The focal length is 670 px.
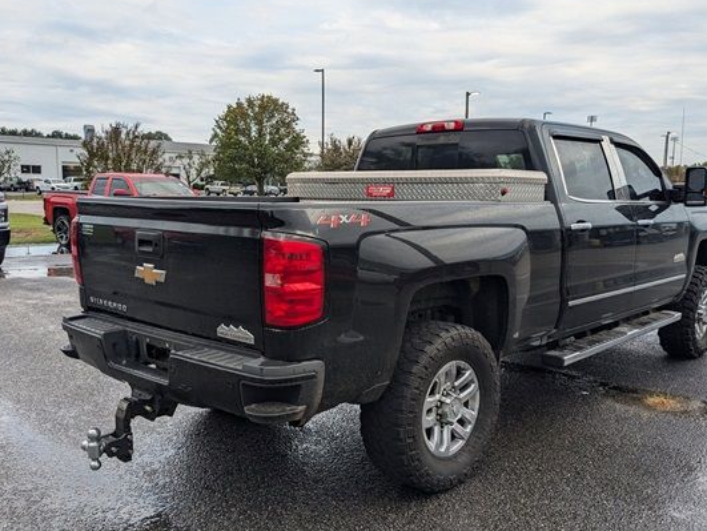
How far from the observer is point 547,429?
448cm

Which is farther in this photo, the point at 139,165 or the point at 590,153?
the point at 139,165

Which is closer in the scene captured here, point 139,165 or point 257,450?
point 257,450

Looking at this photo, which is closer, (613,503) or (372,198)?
(613,503)

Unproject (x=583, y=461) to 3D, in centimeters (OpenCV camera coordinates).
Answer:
(138, 117, 396)

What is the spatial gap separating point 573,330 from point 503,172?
1.34 m

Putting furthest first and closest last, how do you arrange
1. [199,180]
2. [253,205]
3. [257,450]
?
1. [199,180]
2. [257,450]
3. [253,205]

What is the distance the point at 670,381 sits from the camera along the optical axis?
18.4ft

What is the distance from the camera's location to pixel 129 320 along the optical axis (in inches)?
147

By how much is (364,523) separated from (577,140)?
3126mm

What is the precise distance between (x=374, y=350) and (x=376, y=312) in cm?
18

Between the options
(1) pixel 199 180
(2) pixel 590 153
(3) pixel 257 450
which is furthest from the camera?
(1) pixel 199 180

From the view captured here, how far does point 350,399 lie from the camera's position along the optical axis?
10.3 feet

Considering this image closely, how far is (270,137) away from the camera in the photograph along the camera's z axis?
35.5 m

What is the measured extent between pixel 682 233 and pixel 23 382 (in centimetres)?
571

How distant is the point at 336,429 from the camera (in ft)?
14.8

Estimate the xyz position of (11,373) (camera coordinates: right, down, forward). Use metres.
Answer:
(-2.89, 0.91, 5.76)

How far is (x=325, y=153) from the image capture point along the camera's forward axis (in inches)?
1514

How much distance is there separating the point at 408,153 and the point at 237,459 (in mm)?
2646

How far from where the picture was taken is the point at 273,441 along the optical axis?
14.0 feet

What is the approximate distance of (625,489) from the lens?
360 cm

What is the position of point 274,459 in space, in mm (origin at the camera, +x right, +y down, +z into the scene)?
(-464, 1151, 3972)

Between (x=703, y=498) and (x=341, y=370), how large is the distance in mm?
2121
